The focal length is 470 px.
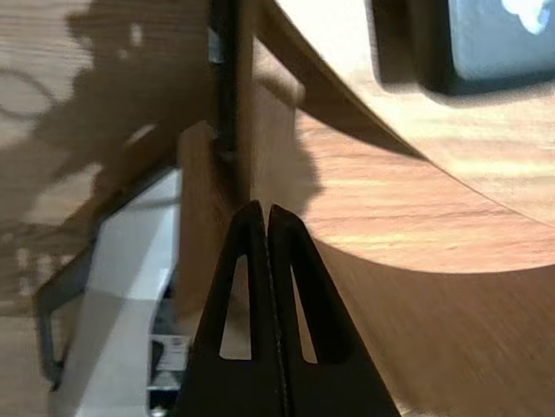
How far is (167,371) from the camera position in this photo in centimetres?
59.6

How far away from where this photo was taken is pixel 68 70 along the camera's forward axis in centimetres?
61.7

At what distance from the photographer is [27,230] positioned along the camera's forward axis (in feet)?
2.295

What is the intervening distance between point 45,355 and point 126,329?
13.5 centimetres

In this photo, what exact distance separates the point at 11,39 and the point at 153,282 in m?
0.380

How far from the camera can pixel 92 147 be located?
2.176 feet

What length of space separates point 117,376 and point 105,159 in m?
0.310

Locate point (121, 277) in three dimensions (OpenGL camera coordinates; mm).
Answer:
(-170, -74, -494)

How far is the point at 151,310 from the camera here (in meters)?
0.513

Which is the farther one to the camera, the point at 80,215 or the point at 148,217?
the point at 80,215

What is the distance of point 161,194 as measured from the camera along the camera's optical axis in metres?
0.457

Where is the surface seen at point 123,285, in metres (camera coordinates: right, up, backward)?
(-0.169, -0.083, -0.497)

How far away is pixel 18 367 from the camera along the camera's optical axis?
80.1 centimetres

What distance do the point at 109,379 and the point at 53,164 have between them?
1.061ft

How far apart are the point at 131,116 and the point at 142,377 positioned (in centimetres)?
35.5

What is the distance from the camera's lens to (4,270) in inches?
28.41

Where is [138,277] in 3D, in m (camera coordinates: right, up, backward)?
(-0.150, -0.073, -0.494)

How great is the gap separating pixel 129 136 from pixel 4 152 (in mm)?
183

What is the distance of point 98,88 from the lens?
633 millimetres
